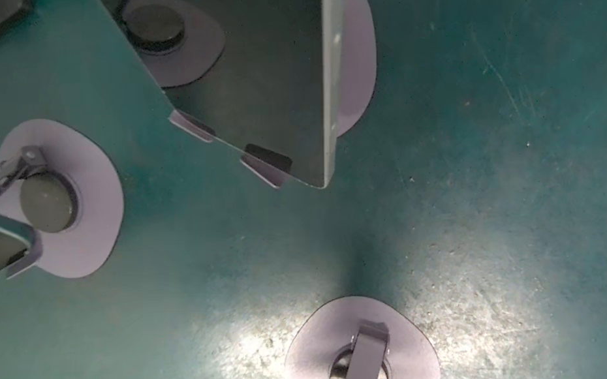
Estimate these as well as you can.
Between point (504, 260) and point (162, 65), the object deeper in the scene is point (504, 260).
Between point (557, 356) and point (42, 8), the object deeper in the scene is point (42, 8).
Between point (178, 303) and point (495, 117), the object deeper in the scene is point (178, 303).
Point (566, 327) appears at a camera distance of 20.8cm.
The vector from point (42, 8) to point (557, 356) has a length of 32.0cm.
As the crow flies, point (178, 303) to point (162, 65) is 14.8cm.
